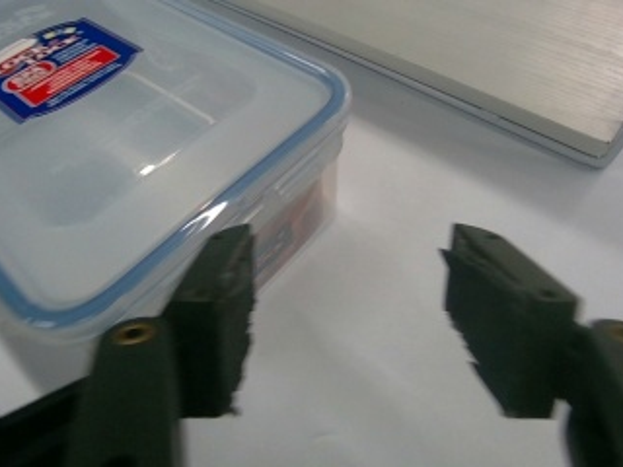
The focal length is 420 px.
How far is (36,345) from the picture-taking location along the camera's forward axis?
0.173m

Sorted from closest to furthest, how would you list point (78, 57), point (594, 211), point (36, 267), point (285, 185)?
point (36, 267), point (285, 185), point (78, 57), point (594, 211)

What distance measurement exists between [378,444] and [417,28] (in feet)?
0.749

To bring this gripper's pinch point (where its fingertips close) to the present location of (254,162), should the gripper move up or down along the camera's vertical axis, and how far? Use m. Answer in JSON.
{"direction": "up", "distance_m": 0.028}

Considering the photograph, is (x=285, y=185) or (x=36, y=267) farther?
(x=285, y=185)

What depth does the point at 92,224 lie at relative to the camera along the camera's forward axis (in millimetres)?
117

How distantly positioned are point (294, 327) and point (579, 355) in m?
0.117

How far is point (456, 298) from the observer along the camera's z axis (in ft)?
0.303

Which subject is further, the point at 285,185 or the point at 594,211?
the point at 594,211

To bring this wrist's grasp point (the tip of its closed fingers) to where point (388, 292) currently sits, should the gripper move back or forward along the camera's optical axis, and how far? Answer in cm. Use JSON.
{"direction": "forward", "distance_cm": 6.3}

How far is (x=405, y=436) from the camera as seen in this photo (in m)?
0.145

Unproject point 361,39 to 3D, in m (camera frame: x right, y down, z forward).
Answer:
(0.029, -0.115, 0.250)

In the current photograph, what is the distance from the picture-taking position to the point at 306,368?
0.161m

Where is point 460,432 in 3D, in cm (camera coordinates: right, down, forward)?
(5.1, 6.9, 14.4)

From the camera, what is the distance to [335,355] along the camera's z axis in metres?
0.163

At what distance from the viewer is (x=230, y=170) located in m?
0.127

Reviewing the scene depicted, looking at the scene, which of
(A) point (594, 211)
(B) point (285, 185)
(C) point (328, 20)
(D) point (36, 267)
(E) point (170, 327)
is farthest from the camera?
(C) point (328, 20)

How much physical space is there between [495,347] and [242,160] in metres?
0.087

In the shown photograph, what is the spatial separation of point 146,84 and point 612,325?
15.2 cm

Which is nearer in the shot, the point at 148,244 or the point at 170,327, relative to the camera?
the point at 170,327

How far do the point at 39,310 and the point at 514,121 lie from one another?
0.217 meters

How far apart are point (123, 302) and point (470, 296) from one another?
82mm

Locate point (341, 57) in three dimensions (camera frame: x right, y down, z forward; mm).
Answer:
(19, -111, 265)

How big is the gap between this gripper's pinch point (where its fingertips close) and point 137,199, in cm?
6.2

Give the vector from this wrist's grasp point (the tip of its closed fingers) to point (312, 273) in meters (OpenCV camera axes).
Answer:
(-0.009, 0.011, 0.071)

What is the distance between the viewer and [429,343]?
0.163 meters

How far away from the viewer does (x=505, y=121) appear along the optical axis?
0.712 ft
